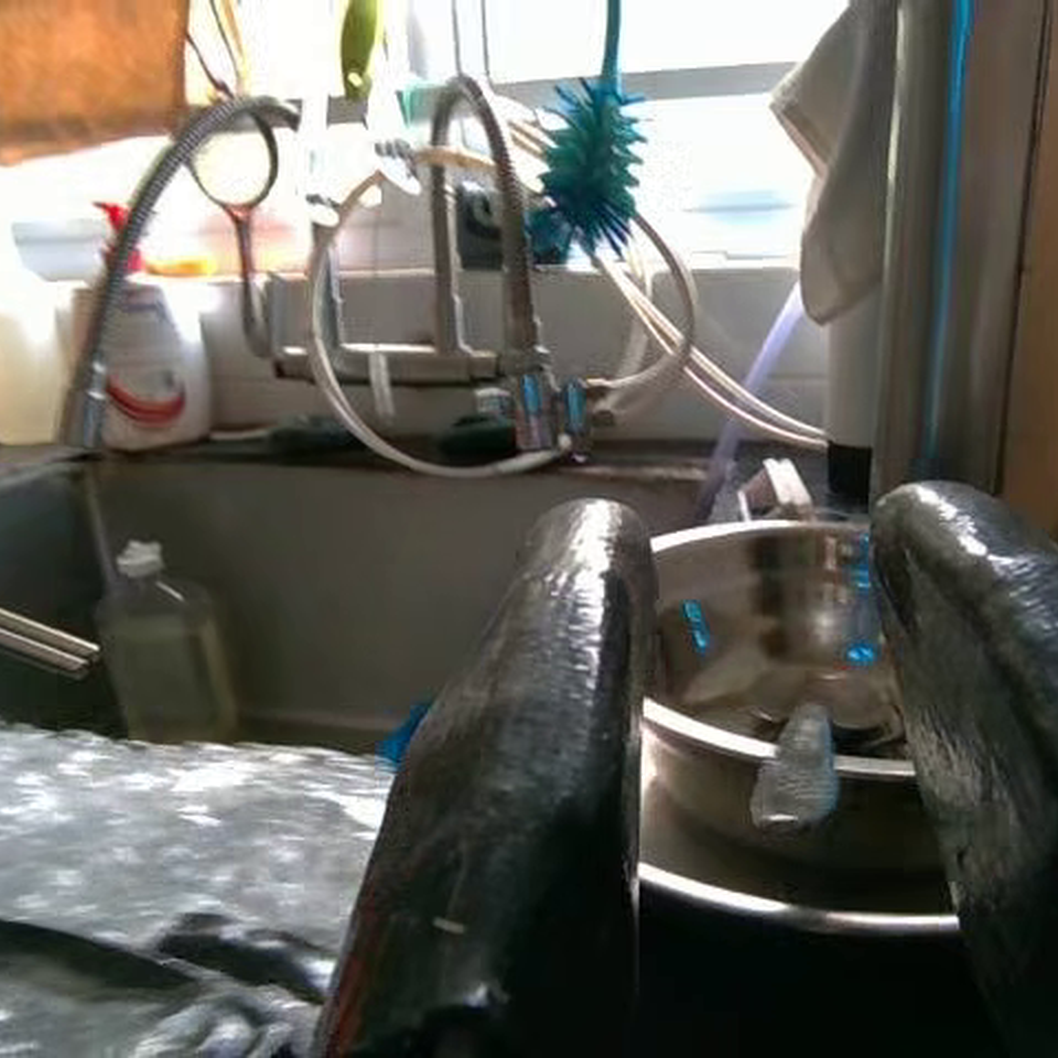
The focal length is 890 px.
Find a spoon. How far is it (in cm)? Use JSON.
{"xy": [799, 763], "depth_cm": 16.5}
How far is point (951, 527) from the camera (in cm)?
8.3
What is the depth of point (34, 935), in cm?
16.2
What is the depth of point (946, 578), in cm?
7.8
